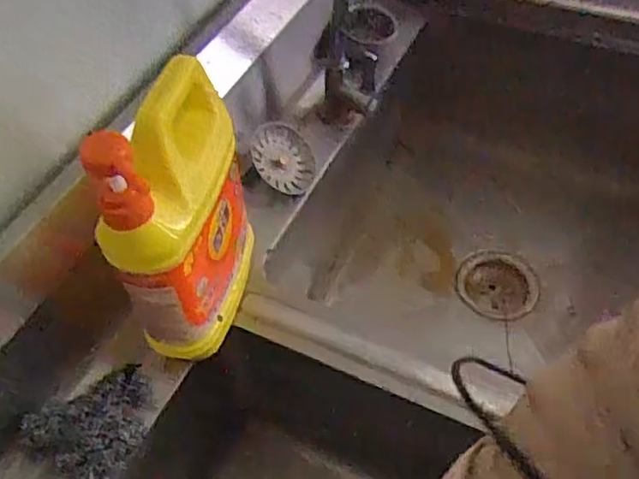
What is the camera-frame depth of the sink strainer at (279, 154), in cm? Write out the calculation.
Opposite edges: (283, 122), (283, 194)
True size parallel to the image plane ≈ 7.7 cm
Size in the image = 194 - 122 = 72 px
Focal length ≈ 640 px
Distance = focal length × true size / size in the image = 640 × 7.7 / 72 = 68.4 cm
